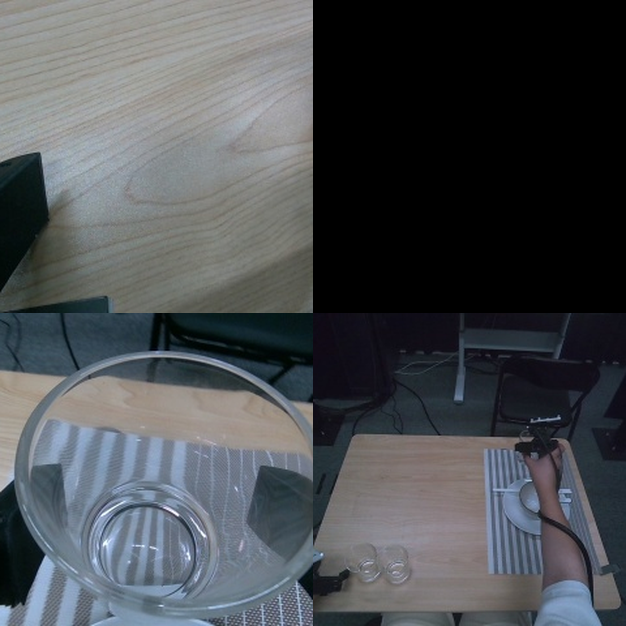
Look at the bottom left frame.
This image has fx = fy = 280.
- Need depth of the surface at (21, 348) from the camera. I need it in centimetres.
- The surface at (21, 348) sits about 115.5 centimetres away.
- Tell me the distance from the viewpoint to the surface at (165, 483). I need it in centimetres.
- About 15.2 centimetres from the camera.
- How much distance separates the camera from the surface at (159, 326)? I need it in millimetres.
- Roughly 676 millimetres.
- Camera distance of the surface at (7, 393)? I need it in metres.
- It's 0.277 metres away.
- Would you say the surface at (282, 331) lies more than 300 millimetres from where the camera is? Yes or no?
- yes
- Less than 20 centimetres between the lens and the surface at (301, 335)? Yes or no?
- no
